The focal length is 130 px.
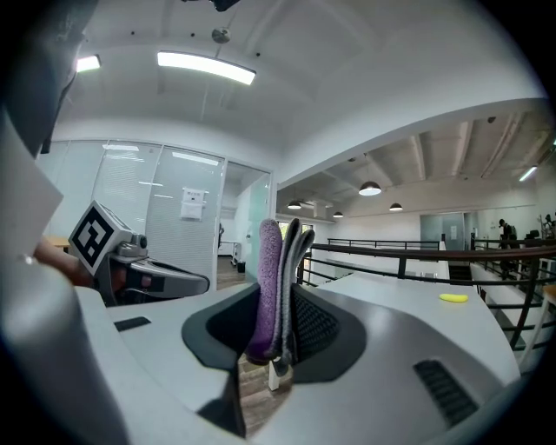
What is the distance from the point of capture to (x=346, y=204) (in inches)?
278.53

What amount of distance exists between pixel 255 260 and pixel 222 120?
311.8 centimetres

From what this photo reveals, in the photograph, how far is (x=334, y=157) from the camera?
1671mm

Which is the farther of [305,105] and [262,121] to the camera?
[262,121]

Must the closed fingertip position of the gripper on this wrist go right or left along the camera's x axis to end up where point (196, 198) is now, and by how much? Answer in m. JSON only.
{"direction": "left", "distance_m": 1.351}

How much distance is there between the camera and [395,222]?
16.227 feet

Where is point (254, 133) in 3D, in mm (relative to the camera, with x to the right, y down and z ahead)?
(-539, -1892, 2551)

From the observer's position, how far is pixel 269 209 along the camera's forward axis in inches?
103.68

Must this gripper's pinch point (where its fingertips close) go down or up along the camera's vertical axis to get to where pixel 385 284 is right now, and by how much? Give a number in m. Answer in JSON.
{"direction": "down", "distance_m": 0.437}

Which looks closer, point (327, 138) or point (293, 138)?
point (327, 138)

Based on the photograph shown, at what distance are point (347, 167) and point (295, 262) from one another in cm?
533.9

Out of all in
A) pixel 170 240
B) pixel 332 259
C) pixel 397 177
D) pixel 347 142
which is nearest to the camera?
pixel 347 142

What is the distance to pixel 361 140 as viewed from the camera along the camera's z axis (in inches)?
50.81

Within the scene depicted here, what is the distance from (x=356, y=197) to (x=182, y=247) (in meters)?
7.69

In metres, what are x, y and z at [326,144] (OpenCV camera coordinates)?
(0.725, -1.147, 1.784)

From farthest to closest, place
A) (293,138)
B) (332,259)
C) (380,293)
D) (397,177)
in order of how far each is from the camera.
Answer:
(332,259), (397,177), (293,138), (380,293)

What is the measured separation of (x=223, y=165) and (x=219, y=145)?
43.7 cm

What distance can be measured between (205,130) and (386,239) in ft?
25.54

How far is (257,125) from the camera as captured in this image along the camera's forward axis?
258.9 cm

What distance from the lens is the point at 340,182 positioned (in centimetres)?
552.4

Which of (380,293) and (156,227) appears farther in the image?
(156,227)

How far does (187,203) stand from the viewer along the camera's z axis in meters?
1.88

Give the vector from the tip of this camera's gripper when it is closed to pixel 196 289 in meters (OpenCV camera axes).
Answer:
(-0.100, 0.039, 0.037)

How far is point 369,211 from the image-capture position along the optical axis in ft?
19.63

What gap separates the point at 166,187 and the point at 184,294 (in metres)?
2.39

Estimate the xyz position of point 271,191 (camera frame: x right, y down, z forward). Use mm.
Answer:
(-150, -584, 2682)

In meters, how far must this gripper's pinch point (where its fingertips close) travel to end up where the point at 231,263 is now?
4.75
